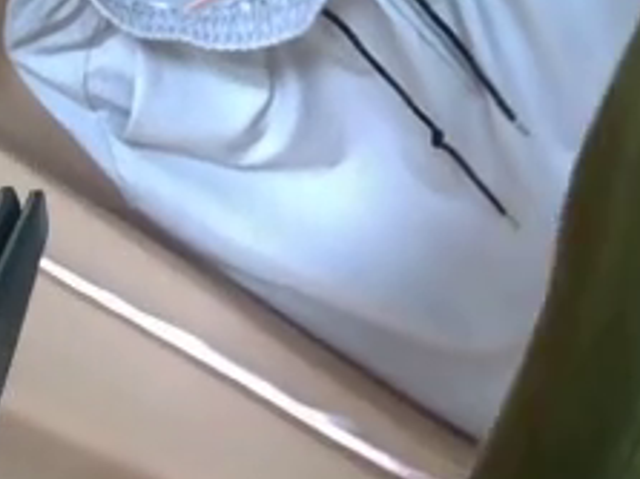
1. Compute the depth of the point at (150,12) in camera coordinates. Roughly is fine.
60 cm.
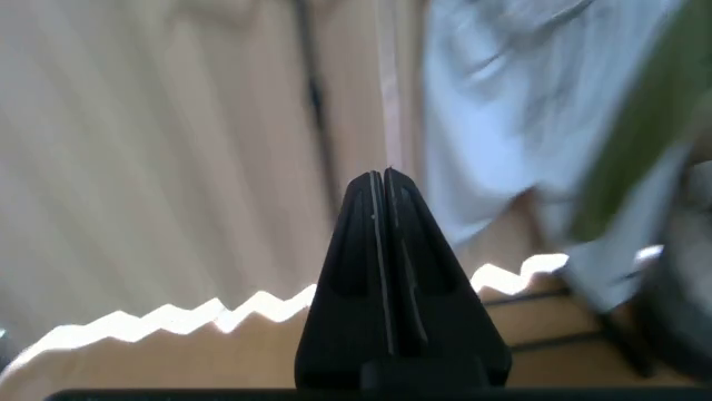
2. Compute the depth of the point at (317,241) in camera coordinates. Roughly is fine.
115 cm.
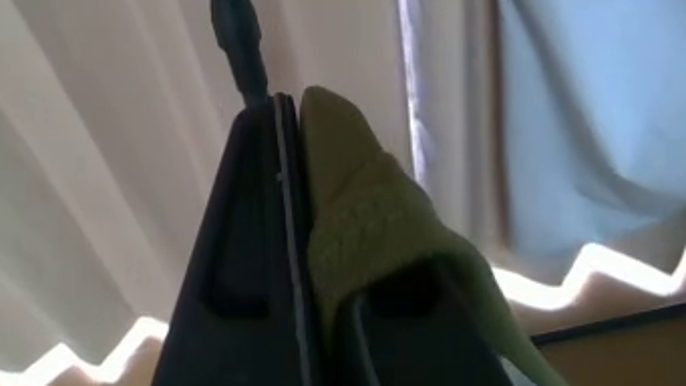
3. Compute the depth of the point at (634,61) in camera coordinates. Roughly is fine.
67 cm.
